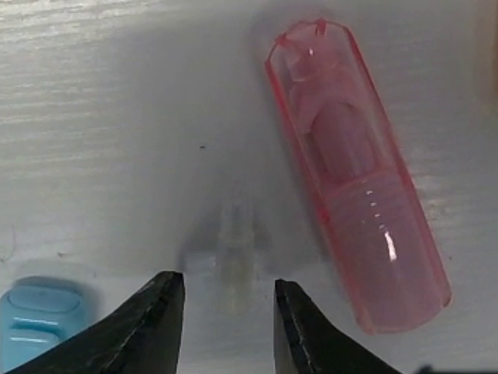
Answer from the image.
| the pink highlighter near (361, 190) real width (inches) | 1 |
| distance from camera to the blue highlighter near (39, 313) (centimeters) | 15 |
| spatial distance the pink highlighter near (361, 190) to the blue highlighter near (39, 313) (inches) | 3 |
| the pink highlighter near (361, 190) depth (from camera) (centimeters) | 14 |
